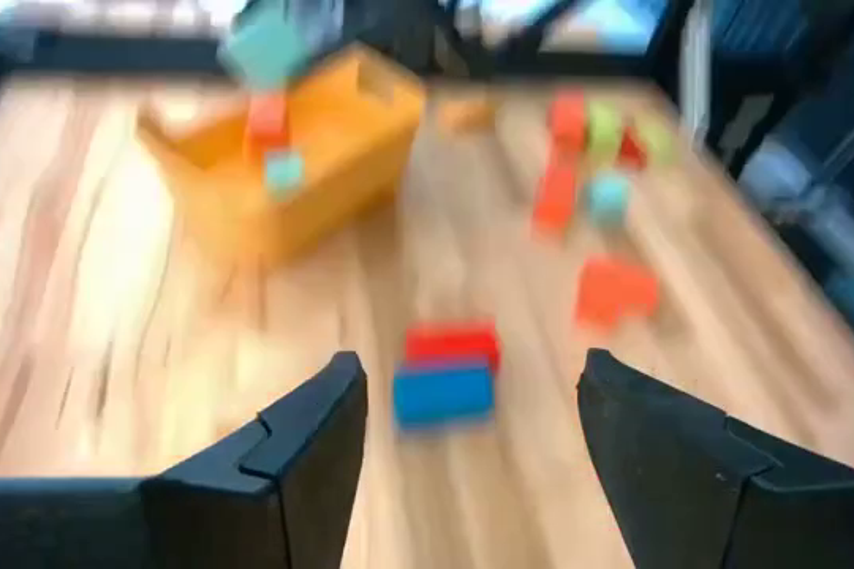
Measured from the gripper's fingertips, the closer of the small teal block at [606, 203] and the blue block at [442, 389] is the blue block.
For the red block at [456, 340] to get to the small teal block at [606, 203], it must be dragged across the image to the right.
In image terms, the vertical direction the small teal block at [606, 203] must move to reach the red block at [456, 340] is down.
